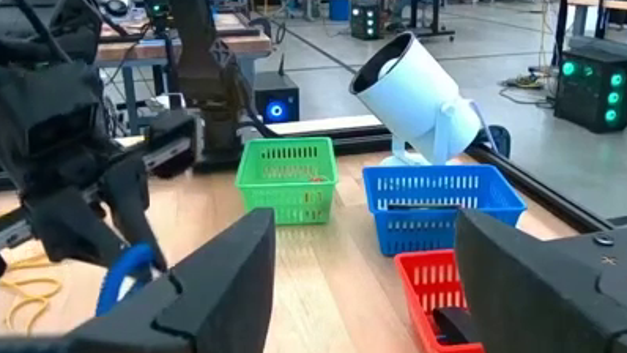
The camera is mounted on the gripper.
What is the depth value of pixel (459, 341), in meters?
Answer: approximately 0.389 m
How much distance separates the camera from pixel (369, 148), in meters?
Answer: approximately 0.802 m
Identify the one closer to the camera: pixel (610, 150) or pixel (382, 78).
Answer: pixel (382, 78)
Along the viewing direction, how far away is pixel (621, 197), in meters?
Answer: approximately 2.475 m
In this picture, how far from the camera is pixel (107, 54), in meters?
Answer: approximately 1.812 m
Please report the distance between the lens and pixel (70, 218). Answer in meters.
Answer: approximately 0.320 m
